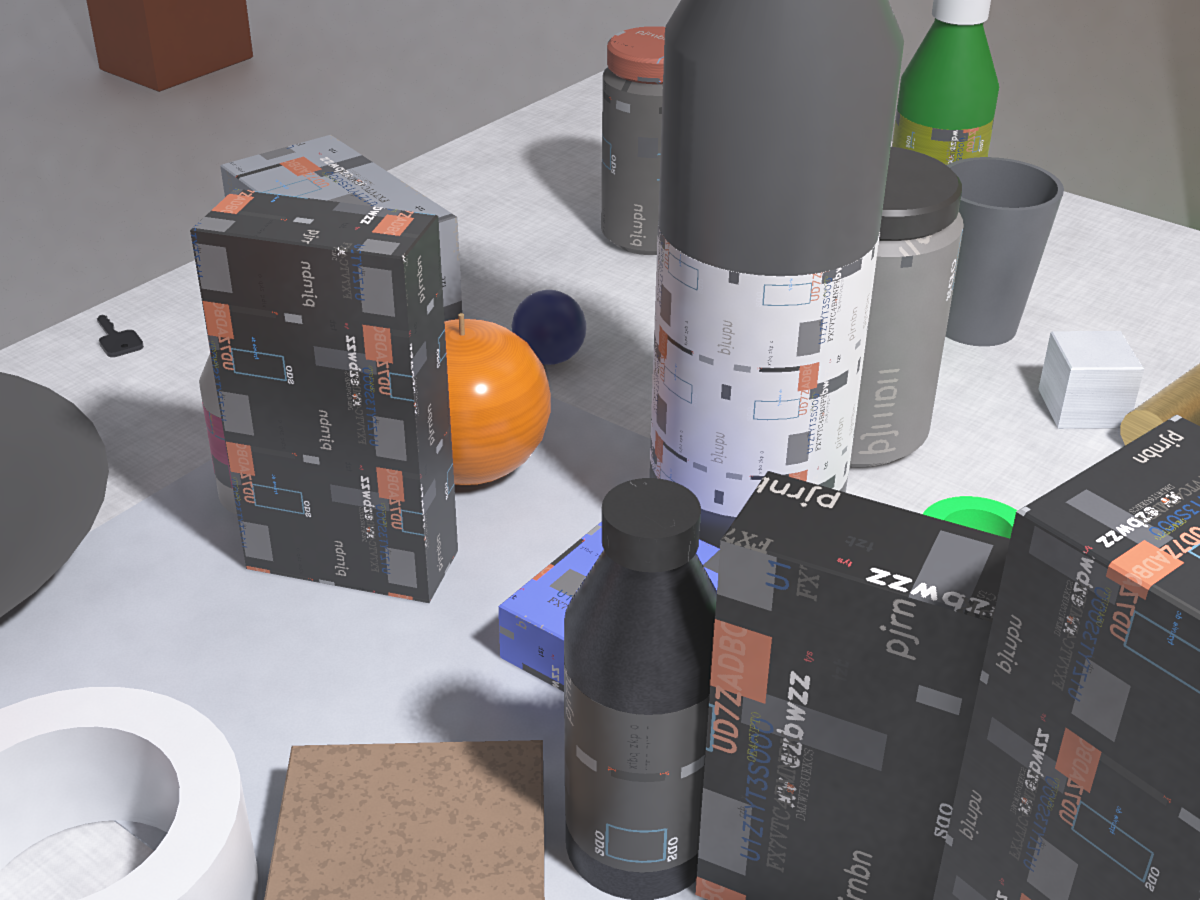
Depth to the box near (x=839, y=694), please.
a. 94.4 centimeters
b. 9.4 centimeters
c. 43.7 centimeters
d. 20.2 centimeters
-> c
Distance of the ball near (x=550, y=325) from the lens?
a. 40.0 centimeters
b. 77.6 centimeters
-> b
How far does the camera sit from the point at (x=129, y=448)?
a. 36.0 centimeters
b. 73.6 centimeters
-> b
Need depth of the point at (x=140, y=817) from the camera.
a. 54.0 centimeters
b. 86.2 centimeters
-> a
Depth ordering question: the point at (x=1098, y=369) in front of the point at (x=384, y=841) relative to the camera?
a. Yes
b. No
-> b
